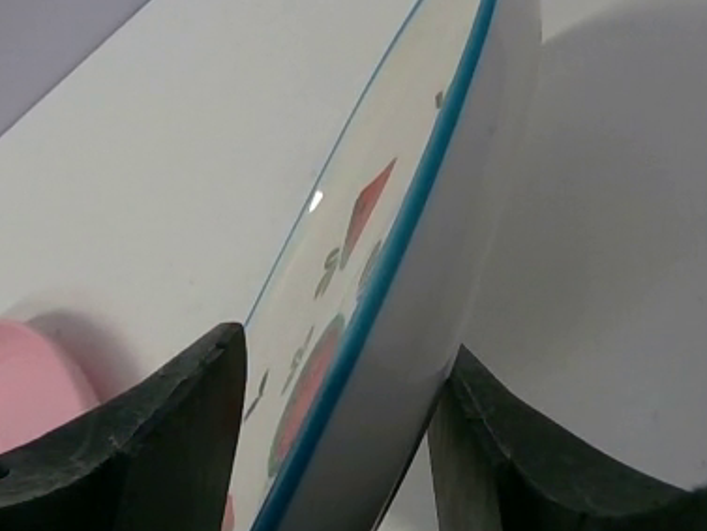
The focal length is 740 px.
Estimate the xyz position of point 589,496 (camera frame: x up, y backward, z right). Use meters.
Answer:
(-0.021, -0.068, 0.022)

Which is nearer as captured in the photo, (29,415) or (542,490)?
(542,490)

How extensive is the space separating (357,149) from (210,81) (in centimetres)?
14.3

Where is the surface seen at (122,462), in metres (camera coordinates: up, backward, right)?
(-0.022, -0.082, -0.026)

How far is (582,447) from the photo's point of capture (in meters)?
0.088

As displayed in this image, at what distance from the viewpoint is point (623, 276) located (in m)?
0.219

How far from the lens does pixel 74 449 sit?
0.085 m

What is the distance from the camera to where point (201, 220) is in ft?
1.103

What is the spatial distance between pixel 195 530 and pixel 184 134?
0.267 metres

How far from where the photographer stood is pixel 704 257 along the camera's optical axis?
206 millimetres

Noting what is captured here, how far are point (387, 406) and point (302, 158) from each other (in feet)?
0.734

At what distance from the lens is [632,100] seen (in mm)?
225

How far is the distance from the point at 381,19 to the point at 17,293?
0.268m

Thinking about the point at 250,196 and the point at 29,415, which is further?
the point at 29,415

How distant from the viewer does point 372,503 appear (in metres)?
0.093

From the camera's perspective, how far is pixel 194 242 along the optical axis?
337 millimetres

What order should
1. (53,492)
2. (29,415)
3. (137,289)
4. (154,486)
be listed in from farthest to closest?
1. (29,415)
2. (137,289)
3. (154,486)
4. (53,492)

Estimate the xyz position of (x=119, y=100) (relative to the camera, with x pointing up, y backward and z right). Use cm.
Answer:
(8.8, -39.2, -12.5)

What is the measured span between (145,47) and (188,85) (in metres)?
0.048

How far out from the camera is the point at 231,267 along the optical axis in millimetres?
320

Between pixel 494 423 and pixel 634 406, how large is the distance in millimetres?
133

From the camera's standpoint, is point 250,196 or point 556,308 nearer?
point 556,308

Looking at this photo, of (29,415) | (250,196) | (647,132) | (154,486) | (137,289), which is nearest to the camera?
(154,486)
